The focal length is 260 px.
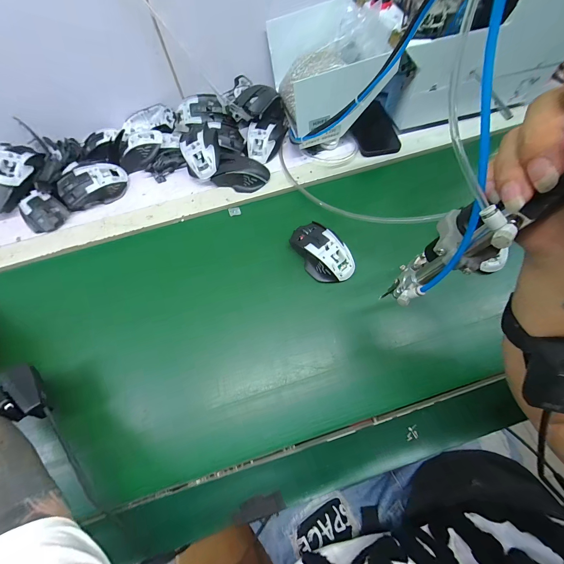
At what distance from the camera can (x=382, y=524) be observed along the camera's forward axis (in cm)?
39.0

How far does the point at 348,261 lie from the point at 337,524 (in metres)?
0.40

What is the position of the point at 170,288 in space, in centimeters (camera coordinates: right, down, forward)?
(-30.0, 1.8, 71.3)

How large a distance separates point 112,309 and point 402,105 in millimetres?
769

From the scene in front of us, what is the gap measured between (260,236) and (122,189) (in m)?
0.34

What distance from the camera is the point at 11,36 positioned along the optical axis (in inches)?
18.77

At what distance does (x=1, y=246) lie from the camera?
49.3 cm

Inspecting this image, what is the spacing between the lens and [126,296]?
2.167ft

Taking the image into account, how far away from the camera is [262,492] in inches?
12.28

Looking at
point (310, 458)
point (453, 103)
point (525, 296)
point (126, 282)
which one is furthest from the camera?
point (126, 282)

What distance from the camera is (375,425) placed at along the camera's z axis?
332 mm

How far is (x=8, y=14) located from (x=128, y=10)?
19.4 cm

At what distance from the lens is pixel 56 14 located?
0.48 m

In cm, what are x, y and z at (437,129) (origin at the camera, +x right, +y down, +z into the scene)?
(30.2, -29.5, 51.3)

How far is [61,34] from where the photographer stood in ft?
1.66

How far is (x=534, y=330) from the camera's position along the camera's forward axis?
224 millimetres

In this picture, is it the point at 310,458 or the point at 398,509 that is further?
the point at 398,509

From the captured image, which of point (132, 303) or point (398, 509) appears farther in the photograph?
point (132, 303)

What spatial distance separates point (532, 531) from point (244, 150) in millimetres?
657

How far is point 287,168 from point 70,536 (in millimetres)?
568

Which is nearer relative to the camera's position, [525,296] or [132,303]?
[525,296]

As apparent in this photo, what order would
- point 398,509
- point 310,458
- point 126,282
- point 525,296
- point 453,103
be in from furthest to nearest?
point 126,282
point 453,103
point 398,509
point 310,458
point 525,296

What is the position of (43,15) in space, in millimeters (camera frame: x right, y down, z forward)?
(-429, -480, 477)
